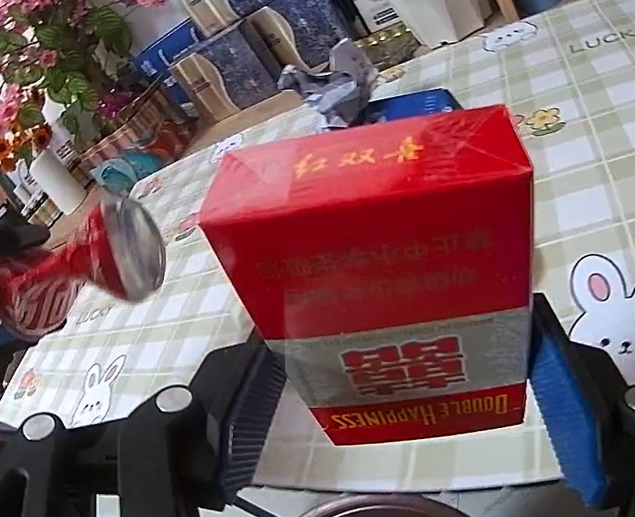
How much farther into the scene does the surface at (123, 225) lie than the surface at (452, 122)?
about 4.8in
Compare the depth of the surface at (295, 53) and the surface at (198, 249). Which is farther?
the surface at (295, 53)
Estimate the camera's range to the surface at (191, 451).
about 3.1in
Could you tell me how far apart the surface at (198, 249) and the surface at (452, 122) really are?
about 19.6in
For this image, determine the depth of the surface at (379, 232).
about 3.1in
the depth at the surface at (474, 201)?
about 2.9in
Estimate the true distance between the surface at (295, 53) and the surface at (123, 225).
about 32.3in
